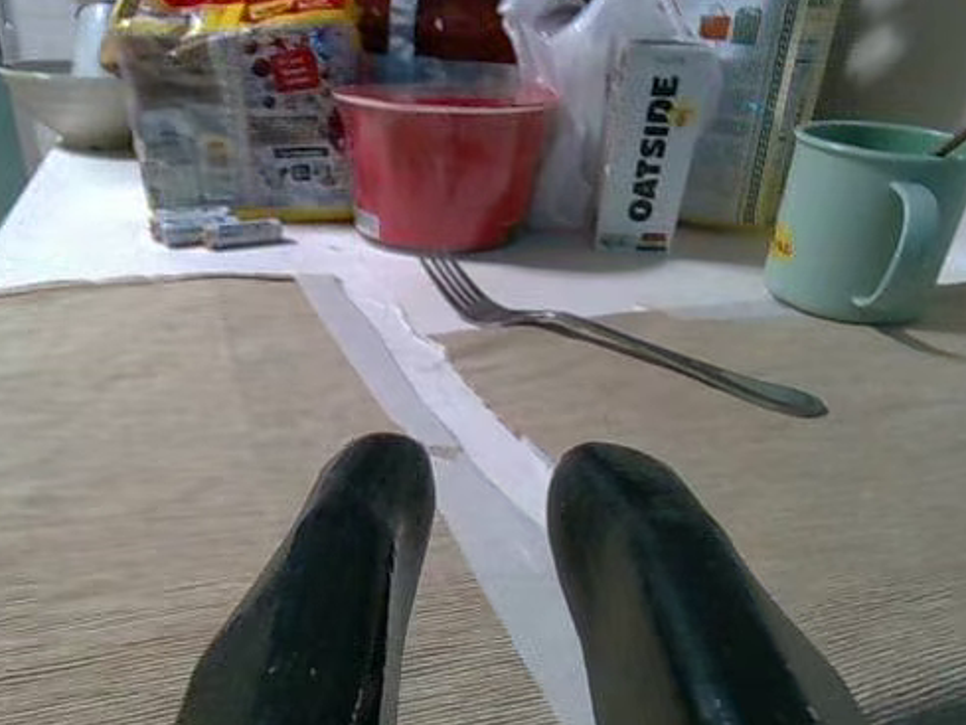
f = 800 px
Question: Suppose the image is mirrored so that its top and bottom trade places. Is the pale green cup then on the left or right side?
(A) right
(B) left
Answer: (A)

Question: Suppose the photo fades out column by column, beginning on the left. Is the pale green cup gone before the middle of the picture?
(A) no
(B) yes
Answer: (A)

